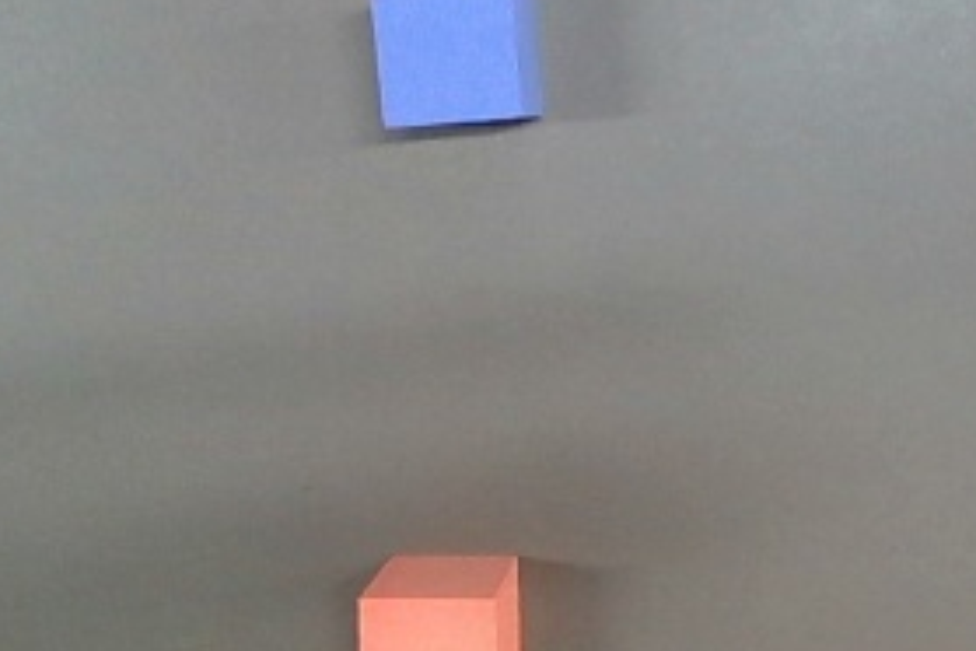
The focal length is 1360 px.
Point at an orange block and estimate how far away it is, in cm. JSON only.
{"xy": [442, 614], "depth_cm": 59.5}
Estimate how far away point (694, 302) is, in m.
0.634
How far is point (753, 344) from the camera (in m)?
0.635
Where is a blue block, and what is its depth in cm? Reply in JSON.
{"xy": [456, 43], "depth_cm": 56.3}
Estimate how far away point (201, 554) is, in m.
0.659
